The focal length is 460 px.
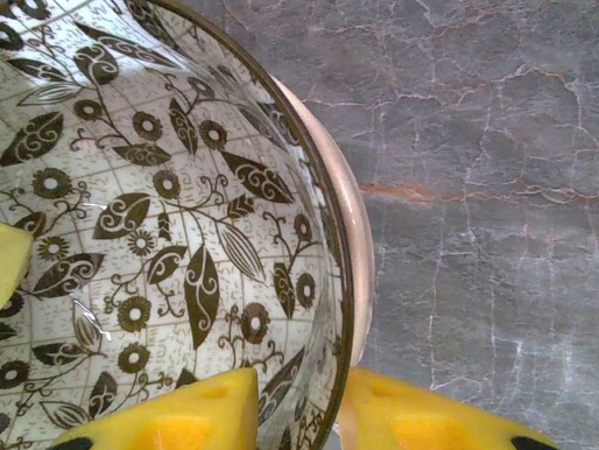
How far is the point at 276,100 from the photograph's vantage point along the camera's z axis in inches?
3.01

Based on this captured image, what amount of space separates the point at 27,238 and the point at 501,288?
0.446ft

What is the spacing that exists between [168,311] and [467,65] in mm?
121

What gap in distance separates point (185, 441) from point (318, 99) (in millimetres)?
121

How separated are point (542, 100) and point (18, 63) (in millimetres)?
143

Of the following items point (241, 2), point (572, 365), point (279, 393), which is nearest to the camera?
point (279, 393)

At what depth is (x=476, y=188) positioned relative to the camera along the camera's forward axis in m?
0.143

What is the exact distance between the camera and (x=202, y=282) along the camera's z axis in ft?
0.438

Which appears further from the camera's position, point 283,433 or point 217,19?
point 217,19

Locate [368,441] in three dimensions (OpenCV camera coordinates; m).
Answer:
(0.010, 0.031, 0.065)

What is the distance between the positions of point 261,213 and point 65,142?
0.058 m

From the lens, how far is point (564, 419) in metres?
0.135

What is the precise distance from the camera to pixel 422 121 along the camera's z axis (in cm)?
14.9

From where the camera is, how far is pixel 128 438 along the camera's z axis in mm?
65

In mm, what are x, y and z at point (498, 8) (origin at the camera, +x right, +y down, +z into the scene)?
(63, -68, 142)

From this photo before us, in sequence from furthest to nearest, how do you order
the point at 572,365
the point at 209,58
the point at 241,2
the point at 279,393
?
the point at 241,2 > the point at 572,365 > the point at 279,393 > the point at 209,58

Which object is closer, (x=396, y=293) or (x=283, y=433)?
(x=283, y=433)

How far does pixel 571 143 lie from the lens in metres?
0.135

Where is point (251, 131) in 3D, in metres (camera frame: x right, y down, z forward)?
(-0.012, -0.023, 0.110)

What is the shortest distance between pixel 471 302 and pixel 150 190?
10.4 cm

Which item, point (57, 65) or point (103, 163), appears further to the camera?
point (103, 163)

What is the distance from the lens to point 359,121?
0.510 feet

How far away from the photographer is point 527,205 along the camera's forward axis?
13.9 centimetres
